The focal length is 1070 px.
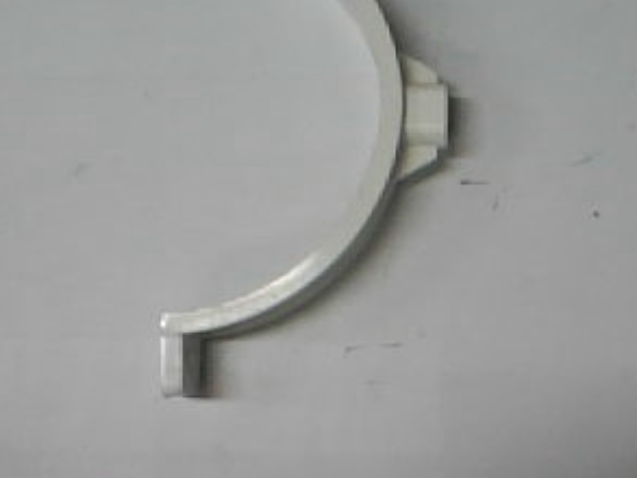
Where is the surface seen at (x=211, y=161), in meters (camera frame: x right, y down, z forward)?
(-0.030, -0.022, 0.306)

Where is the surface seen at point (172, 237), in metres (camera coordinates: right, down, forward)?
(-0.040, 0.000, 0.304)

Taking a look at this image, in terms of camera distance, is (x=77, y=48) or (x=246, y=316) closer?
(x=246, y=316)

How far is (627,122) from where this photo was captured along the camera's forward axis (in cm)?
29.2

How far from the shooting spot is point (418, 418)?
0.936ft

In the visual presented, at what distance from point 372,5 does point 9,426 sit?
0.150 m

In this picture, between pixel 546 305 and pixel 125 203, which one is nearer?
pixel 546 305

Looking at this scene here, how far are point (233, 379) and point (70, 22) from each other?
113 mm

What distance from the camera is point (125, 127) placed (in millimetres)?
311

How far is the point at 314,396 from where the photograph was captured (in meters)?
0.290

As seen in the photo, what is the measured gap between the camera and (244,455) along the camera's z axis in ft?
0.951

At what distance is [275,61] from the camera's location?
0.309 m

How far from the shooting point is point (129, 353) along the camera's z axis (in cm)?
30.0

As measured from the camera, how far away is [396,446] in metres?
0.285

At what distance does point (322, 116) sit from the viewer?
11.99 inches

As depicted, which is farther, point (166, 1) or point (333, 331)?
point (166, 1)

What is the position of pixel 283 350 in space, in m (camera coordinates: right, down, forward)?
(-0.009, 0.031, 0.294)

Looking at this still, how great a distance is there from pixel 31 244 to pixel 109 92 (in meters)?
0.048

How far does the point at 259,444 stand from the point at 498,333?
0.233 ft

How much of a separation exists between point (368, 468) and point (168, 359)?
6.0 centimetres

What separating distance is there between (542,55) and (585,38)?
0.043 feet
